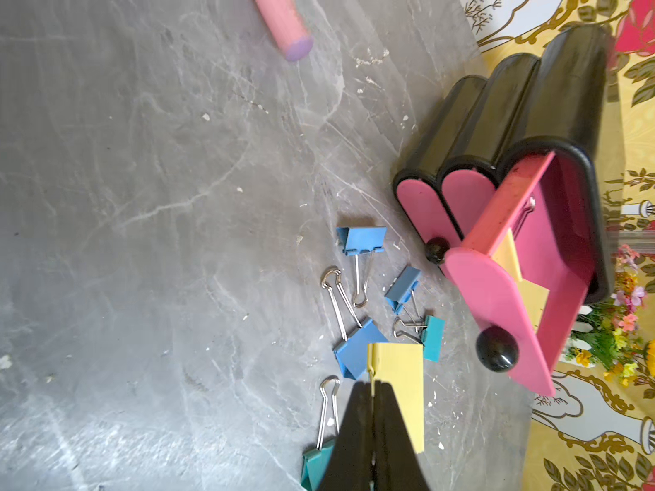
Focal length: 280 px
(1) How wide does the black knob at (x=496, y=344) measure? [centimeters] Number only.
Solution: 2.9
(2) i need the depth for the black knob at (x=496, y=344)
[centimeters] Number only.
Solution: 20.5
